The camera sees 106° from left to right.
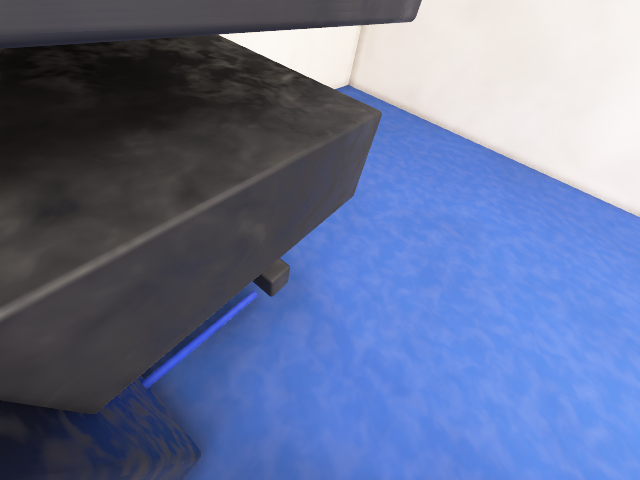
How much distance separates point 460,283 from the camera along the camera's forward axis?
71.4 centimetres

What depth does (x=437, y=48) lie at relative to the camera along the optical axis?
1252 millimetres

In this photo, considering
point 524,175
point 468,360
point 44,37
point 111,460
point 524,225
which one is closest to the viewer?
point 44,37

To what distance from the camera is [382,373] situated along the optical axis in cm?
52.2

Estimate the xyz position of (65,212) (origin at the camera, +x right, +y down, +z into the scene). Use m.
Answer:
(-0.152, -0.016, 0.146)

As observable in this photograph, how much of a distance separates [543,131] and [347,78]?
1123 mm

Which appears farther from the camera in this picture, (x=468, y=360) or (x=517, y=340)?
(x=517, y=340)

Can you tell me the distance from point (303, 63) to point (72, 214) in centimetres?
137.4

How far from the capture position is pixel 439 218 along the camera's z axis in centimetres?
89.0

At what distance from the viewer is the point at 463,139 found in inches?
54.15

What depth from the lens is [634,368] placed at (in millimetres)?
631

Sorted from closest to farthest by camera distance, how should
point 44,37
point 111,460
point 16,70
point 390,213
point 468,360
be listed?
point 44,37 → point 111,460 → point 16,70 → point 468,360 → point 390,213

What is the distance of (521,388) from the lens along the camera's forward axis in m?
0.551

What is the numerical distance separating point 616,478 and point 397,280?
0.543 meters

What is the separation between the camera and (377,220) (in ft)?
2.715

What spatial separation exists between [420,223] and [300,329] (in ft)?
1.849

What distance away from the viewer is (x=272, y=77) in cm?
33.7

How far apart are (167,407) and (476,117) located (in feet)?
5.614

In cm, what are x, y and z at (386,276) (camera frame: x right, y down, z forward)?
(18.8, 10.3, 68.6)

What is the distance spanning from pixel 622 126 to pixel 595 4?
1.596ft

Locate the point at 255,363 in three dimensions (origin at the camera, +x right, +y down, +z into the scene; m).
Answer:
(-0.131, 0.251, 0.494)

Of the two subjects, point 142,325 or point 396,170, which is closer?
point 142,325

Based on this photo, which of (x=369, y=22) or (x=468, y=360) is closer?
(x=369, y=22)
